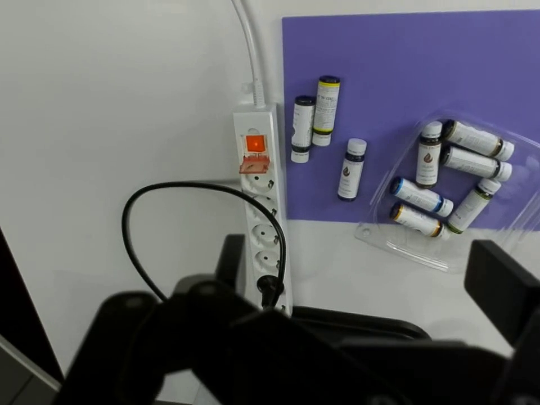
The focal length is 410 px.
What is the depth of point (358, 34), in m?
0.450
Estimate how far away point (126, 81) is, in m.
0.516
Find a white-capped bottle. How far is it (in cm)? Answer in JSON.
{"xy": [351, 170], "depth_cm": 50.2}
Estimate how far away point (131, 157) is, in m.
0.568
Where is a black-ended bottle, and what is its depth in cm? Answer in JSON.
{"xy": [302, 126], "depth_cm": 48.5}
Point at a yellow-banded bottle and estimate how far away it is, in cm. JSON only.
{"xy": [325, 110], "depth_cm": 47.2}
